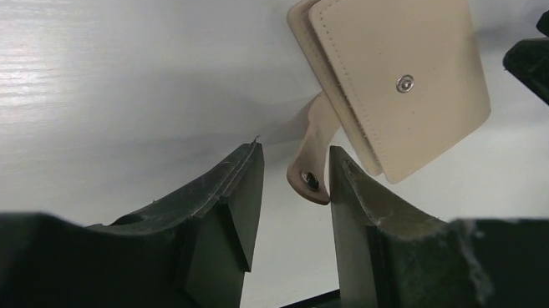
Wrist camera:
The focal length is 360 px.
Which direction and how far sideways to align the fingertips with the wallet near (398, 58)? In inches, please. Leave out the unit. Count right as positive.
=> 1.8
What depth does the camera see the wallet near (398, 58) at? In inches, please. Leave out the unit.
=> 6.3
